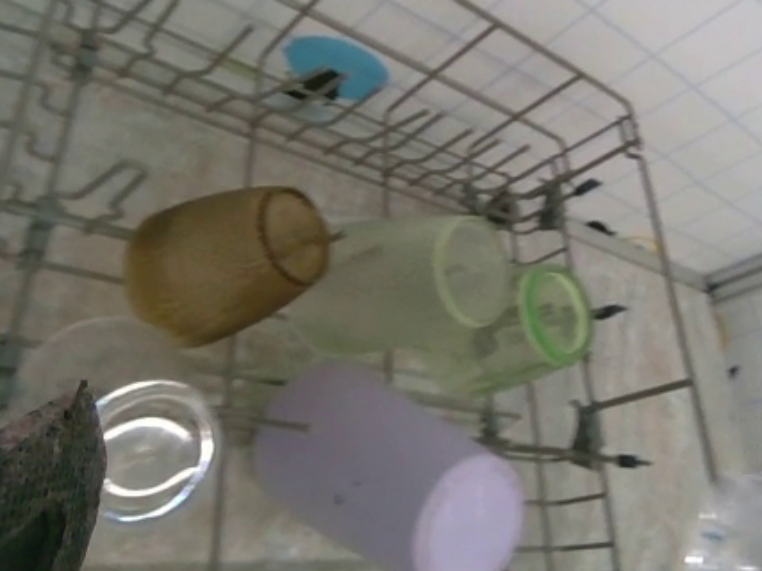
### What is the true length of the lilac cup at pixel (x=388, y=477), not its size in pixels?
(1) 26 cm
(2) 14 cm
(2)

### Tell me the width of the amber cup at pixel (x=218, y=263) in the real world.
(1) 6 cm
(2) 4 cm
(1)

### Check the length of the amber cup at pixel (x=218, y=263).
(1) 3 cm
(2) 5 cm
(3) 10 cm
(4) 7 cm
(3)

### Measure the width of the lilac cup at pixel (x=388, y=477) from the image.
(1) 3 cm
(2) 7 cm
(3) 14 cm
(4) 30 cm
(2)

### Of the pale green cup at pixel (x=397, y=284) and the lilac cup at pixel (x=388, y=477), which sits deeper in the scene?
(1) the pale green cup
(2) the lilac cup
(1)

